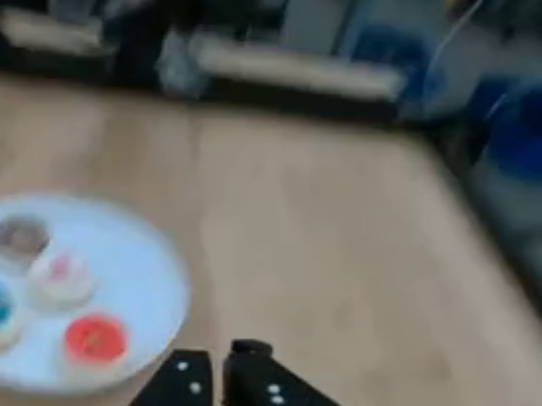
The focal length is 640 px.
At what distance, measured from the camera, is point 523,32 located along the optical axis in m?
3.772

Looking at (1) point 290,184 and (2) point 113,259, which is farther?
(1) point 290,184

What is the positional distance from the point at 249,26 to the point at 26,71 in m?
0.314

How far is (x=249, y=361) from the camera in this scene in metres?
0.093

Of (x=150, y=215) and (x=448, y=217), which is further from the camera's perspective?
(x=448, y=217)

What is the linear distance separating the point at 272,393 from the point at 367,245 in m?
0.552

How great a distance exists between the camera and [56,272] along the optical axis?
0.446 meters

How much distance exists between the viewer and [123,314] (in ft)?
1.455

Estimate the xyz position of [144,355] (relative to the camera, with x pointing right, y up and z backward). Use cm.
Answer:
(-8.3, -10.0, -40.7)

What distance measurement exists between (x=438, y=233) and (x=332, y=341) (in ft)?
0.733

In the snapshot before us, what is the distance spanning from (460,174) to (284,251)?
0.287 metres

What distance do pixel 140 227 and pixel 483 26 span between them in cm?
357.2

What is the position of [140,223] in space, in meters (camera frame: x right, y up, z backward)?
(-0.115, -0.018, -0.554)

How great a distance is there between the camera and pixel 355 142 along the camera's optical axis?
78.5 cm

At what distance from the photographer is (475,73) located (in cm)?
330.4

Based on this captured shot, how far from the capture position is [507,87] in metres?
2.955

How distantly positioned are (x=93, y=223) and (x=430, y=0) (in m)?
3.329

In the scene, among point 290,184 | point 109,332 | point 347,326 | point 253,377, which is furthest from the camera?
point 290,184

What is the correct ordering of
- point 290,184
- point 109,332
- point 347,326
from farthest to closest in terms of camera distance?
point 290,184 → point 347,326 → point 109,332

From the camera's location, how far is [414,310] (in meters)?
0.568

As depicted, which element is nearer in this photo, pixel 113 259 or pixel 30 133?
pixel 113 259

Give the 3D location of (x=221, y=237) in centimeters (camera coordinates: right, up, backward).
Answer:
(-4.5, -3.1, -57.0)

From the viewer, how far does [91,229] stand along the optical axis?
50.1cm
